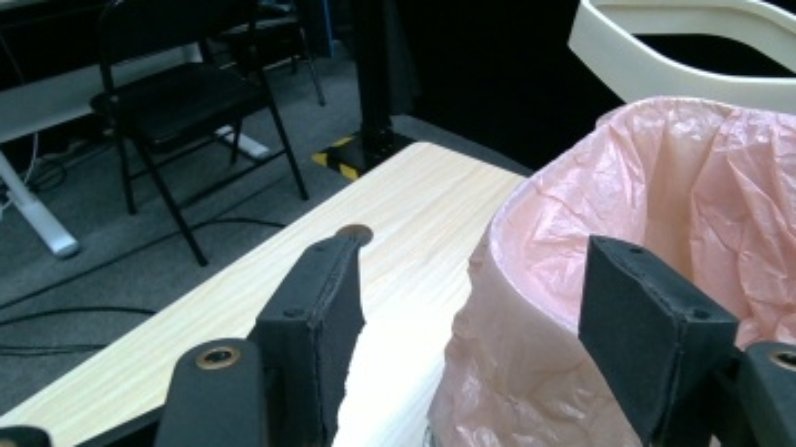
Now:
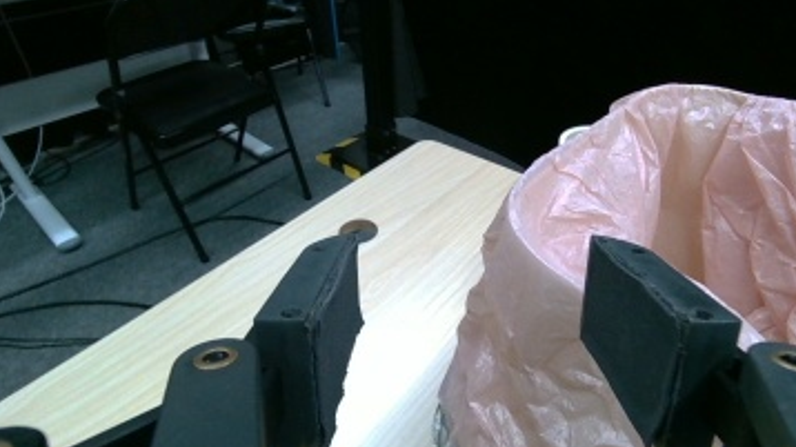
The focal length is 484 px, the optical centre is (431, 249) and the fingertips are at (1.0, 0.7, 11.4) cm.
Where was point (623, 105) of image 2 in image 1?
[608, 121]
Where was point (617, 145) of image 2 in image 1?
[601, 163]
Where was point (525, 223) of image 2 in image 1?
[507, 251]
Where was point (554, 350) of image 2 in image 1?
[537, 382]
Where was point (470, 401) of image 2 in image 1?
[457, 425]
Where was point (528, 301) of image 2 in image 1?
[509, 333]
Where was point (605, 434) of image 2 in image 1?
out of view
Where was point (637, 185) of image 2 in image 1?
[622, 202]
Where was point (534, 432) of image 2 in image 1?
out of view
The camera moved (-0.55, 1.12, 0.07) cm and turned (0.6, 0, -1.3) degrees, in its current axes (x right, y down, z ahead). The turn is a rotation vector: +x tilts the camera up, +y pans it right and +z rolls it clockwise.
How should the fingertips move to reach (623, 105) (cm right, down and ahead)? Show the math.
Same point in image 1: (608, 121)
Lens distortion: small
Corrected for the turn = (608, 121) rotated by (-0.6, 0, 1.3) degrees = (610, 130)
Shift in y = 130 - 105 = 25 px
Pixels from centre = 130 - 249 = -119 px
Depth = (focal length * move down - pixels from centre * move ahead) / shift = (484 * 1.12 - (-119) * 0.07) / 25 = (542.08 - (-8.33)) / 25 = 550.41 / 25 = 22.0 cm
Right of the camera = (x - centre x) * depth / focal length = (623 - 431) * 22.0 / 484 = 8.7 cm
Down from the camera = (y - centre y) * depth / focal length = (105 - 249) * 22.0 / 484 = -6.5 cm
From the fingertips = (right, down, depth) - fingertips = (8.7, -6.5, 22.0) - (1.0, 0.7, 11.4) = (7.7, -7.2, 10.6) cm
If I closed now, would that point be between the fingertips? no
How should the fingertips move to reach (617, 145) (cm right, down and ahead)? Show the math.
Same point in image 1: (601, 163)
Lens distortion: small
Corrected for the turn = (601, 163) rotated by (-0.6, 0, 1.3) degrees = (603, 172)
Shift in y = 172 - 145 = 27 px
Pixels from centre = 172 - 249 = -77 px
Depth = (focal length * move down - pixels from centre * move ahead) / shift = (484 * 1.12 - (-77) * 0.07) / 27 = (542.08 - (-5.39)) / 27 = 547.47 / 27 = 20.3 cm
Right of the camera = (x - centre x) * depth / focal length = (617 - 431) * 20.3 / 484 = 7.8 cm
Down from the camera = (y - centre y) * depth / focal length = (145 - 249) * 20.3 / 484 = -4.4 cm
From the fingertips = (right, down, depth) - fingertips = (7.8, -4.4, 20.3) - (1.0, 0.7, 11.4) = (6.8, -5.1, 8.9) cm
If I closed now, would that point be between the fingertips? no
